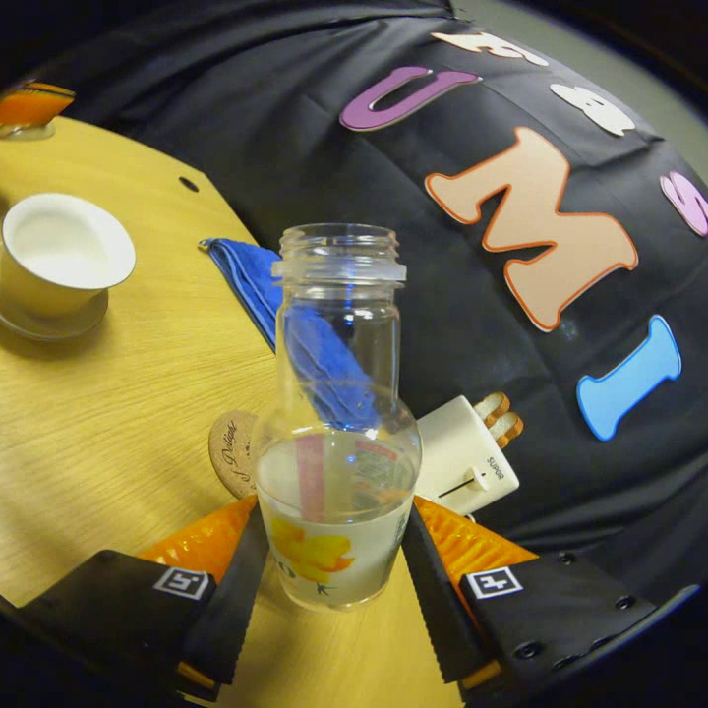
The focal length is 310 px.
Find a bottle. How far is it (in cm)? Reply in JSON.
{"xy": [336, 443], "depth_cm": 9.2}
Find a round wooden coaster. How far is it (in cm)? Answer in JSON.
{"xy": [232, 429], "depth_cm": 22.7}
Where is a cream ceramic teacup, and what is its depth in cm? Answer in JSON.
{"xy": [91, 249], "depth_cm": 15.1}
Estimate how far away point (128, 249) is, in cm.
16.0
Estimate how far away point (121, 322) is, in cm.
20.7
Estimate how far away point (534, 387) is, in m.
0.510
